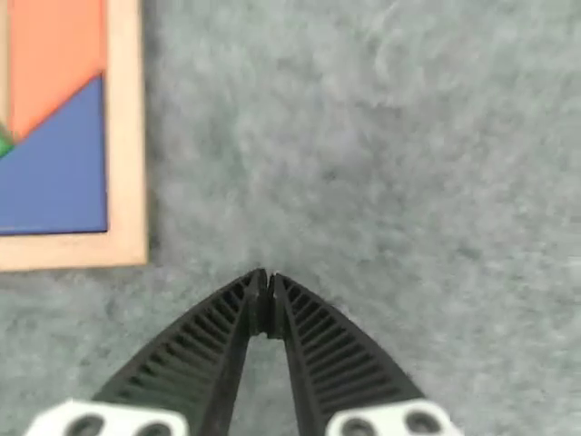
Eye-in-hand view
So how far away from us is the dark blue triangle near (45, 173) in this picture?
Options: 8.3 centimeters | 3.6 centimeters | 12.6 centimeters | 5.5 centimeters
12.6 centimeters
what is distance of the spot at pixel (360, 312) to the camera
Options: 10.4 centimeters | 14.9 centimeters
14.9 centimeters
What is the distance between the camera and the spot at pixel (29, 356)?
Options: 38.7 centimeters | 12.3 centimeters | 68.5 centimeters | 21.9 centimeters
12.3 centimeters
